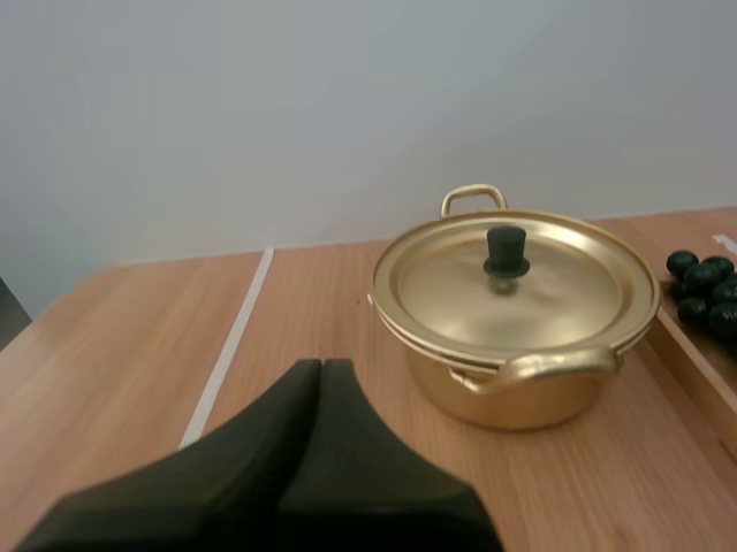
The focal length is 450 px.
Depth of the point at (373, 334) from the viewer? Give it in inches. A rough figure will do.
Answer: 14 inches
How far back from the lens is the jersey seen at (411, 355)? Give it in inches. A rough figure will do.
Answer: I can't tell, because I don't see any jersey.
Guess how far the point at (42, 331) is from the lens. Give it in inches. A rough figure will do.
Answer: 17 inches
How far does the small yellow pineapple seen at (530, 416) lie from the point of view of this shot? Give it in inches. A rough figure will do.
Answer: No small yellow pineapple in view, so I can't say.
